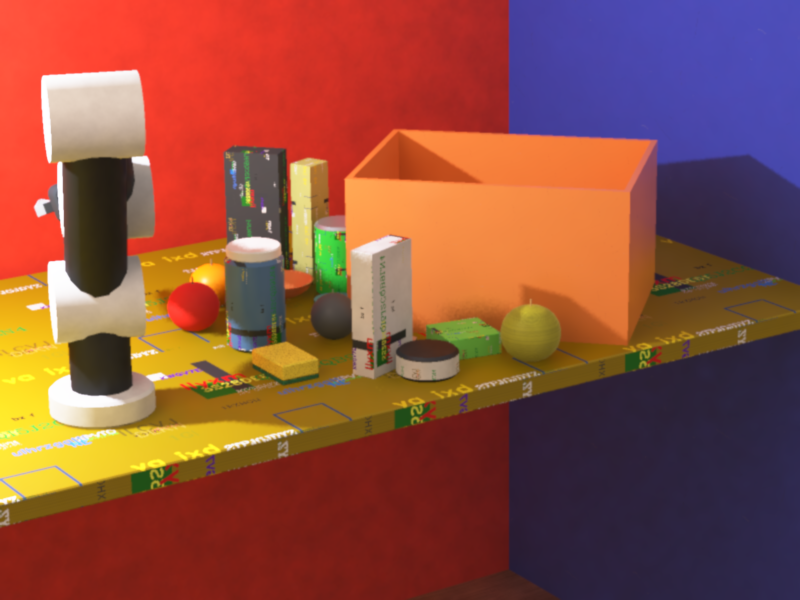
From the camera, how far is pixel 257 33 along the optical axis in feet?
12.10

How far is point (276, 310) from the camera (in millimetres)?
3175

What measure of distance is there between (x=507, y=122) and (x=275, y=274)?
0.96 metres

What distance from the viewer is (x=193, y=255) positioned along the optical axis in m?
3.64

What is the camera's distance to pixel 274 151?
344.9 centimetres

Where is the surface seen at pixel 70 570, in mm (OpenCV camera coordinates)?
(-535, 439, 3745)

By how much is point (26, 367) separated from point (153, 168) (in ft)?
1.95

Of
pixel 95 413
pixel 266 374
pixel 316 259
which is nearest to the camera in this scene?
pixel 95 413

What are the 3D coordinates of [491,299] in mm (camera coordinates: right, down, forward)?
(128, -1, 3223)

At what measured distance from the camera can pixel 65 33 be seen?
350.2 centimetres

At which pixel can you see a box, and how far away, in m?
(307, 210), 3.454 m

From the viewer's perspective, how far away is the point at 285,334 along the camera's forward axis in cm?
320.8

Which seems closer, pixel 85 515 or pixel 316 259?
pixel 316 259

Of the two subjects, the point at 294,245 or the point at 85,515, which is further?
the point at 85,515

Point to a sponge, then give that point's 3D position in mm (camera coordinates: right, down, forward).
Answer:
(285, 363), at (-152, 84, 3061)

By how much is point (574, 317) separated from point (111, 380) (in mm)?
673

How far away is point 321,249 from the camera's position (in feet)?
11.16

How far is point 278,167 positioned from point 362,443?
0.73m

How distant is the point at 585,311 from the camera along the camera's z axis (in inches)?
125.84
